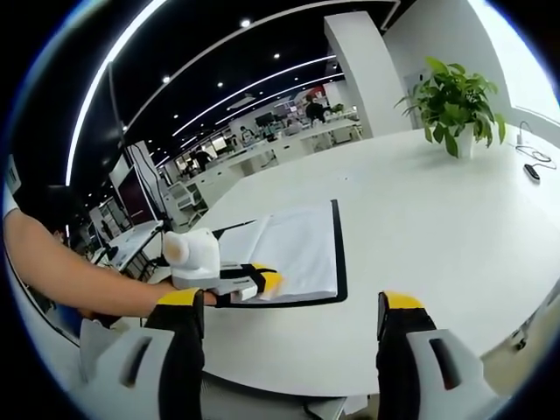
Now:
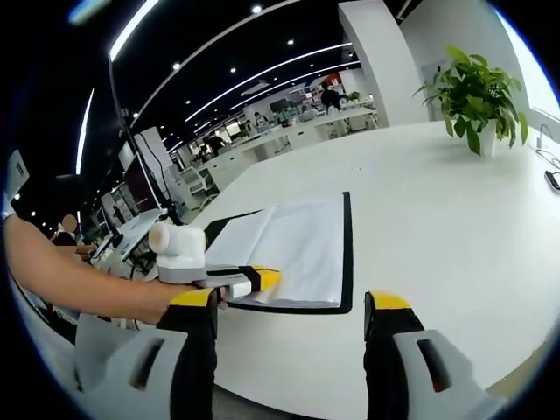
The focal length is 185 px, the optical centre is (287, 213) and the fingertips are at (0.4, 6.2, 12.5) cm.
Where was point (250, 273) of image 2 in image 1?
[254, 274]
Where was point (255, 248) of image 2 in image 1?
[253, 254]
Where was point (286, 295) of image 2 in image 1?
[286, 291]
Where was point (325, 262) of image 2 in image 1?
[321, 261]
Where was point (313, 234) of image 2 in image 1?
[307, 238]
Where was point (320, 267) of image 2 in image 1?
[316, 266]
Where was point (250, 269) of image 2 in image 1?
[252, 268]
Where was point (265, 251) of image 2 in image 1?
[263, 256]
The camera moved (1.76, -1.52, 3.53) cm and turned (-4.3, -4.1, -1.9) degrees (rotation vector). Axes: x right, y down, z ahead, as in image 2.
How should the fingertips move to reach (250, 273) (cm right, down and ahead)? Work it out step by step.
Match in image 1: (254, 274)
Lens distortion: small
Without the rotation = (254, 274) rotated by (4.3, 4.1, 1.9) degrees = (266, 258)
Shift in x = 266 − 250 = 16 px
Pixels from centre = 266 − 287 = -21 px
Depth = (focal length × move right − pixels from centre × move ahead) ÷ shift = (185 × 1.76 − (-21) × 3.53) ÷ 16 = (325.6 − (-74.13)) ÷ 16 = 399.73 ÷ 16 = 25.0 cm
Right of the camera ≈ -5.2 cm
Down from the camera ≈ 8.5 cm
From the fingertips = (right, down, depth) − fingertips = (-5.2, 8.5, 25.0) − (0.4, 6.2, 12.5) = (-5.6, 2.3, 12.5) cm
Between the fingers? no
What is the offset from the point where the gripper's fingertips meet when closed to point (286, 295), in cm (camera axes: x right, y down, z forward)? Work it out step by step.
Match in image 1: (286, 291)
Lens distortion: small
Without the rotation = (286, 291) rotated by (4.3, 4.1, 1.9) degrees = (297, 275)
Shift in y = 275 − 295 = -20 px
Pixels from centre = 275 − 213 = 62 px
Depth = (focal length × move down − pixels from centre × move ahead) ÷ shift = (185 × (-1.52) − 62 × 3.53) ÷ (-20) = (-281.2 − 218.86) ÷ (-20) = -500.06 ÷ (-20) = 25.0 cm
Right of the camera ≈ -0.2 cm
Down from the camera ≈ 11.8 cm
From the fingertips = (right, down, depth) − fingertips = (-0.2, 11.8, 25.0) − (0.4, 6.2, 12.5) = (-0.6, 5.6, 12.5) cm
Between the fingers? no
